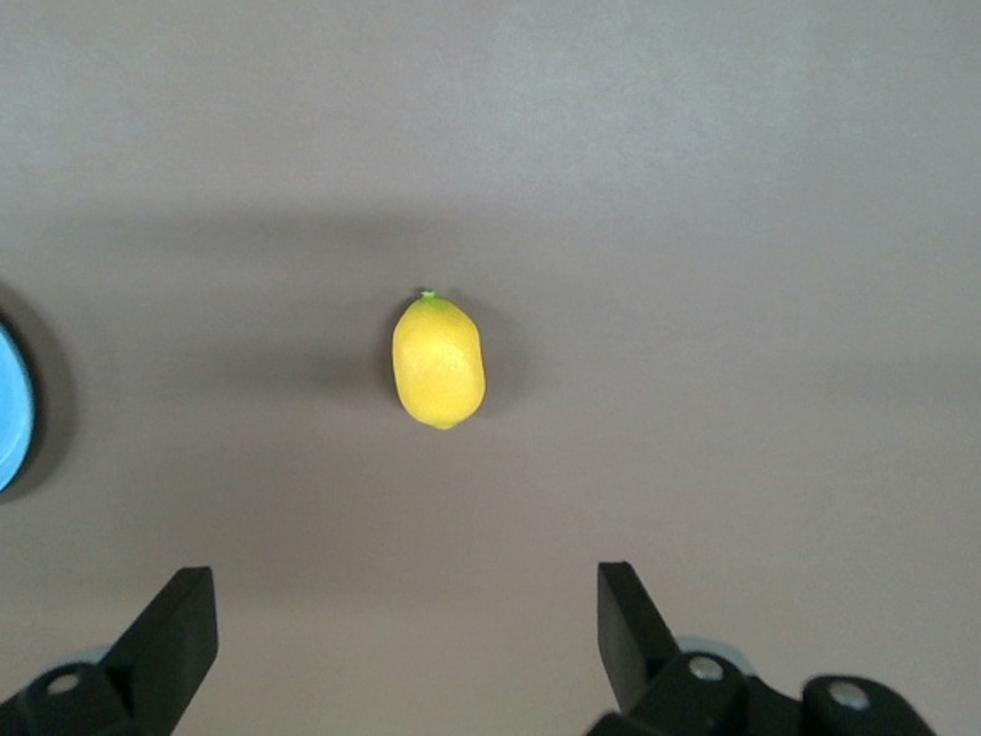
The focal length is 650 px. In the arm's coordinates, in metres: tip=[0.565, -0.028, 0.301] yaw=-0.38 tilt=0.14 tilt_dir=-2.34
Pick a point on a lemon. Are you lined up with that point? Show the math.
Lemon: at (437, 340)
Spot straight below the gripper: (450, 334)
Offset right in the picture ≈ -0.009 m
Offset up in the picture ≈ -0.002 m
Picture right, in the arm's axes = (cos(yaw), sin(yaw)) = (cos(-0.38), sin(-0.38)) = (0.929, -0.371)
Picture up, in the arm's axes = (-sin(yaw), cos(yaw)) = (0.371, 0.929)
Move = offset right · picture right + offset up · picture up = -0.009 · (0.929, -0.371) + (-0.002) · (0.371, 0.929) = (-0.009, 0.001) m
Target = tip + move = (0.565, -0.028) + (-0.009, 0.001) = (0.556, -0.027) m
Distance to move = √((-0.009)² + 0.001²) = 0.009 m
Lined up (within 0.02 m)? 0.009 < 0.02, so yes
